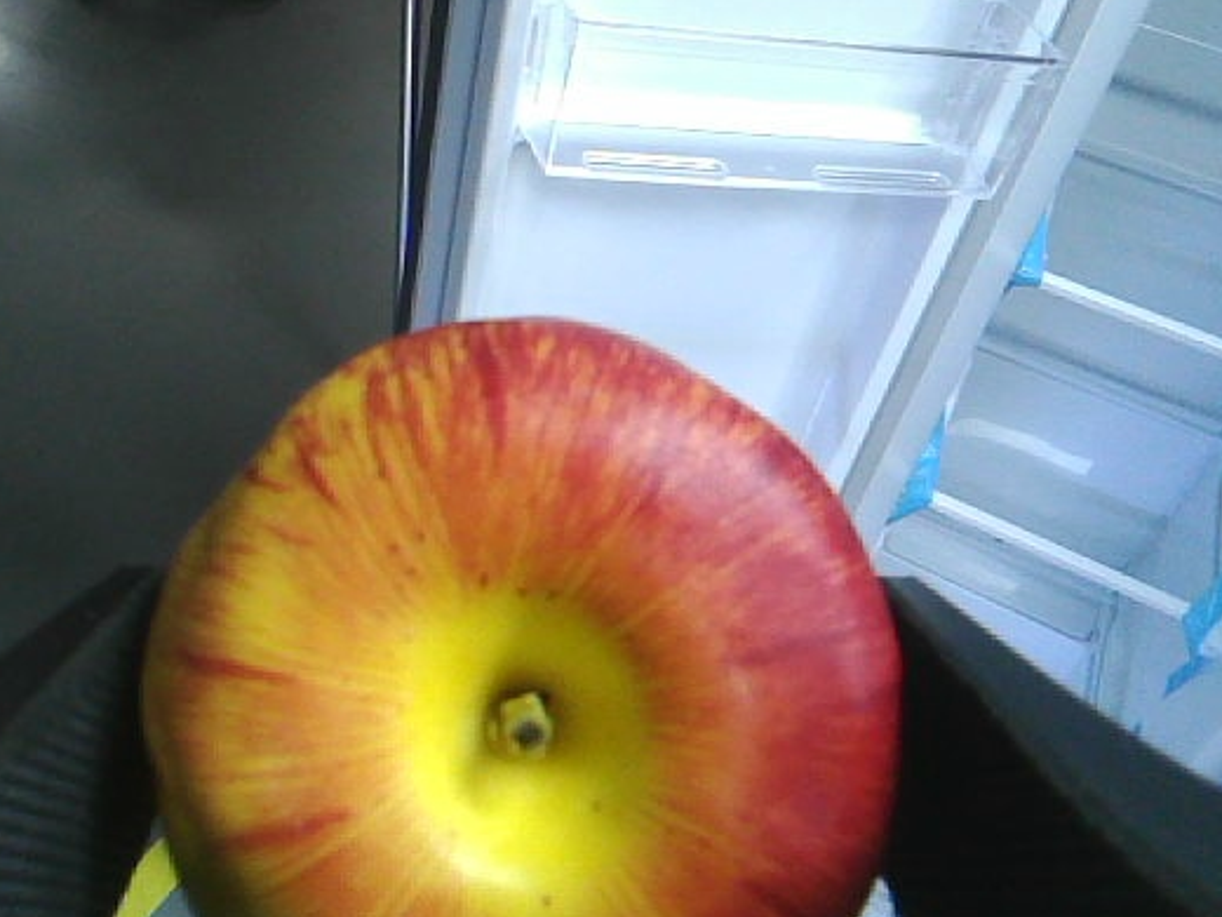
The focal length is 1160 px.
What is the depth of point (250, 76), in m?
2.948
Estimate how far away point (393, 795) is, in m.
0.089
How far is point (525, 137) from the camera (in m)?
0.634
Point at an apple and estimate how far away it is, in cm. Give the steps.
Pixel: (522, 647)
Edge pixels: (149, 643), (894, 643)
Size in the image = 894 − 149 = 745 px
True size ≈ 6.1 cm
Depth = focal length × true size ÷ size in the image = 1160 × 6.1 ÷ 745 = 9.5 cm
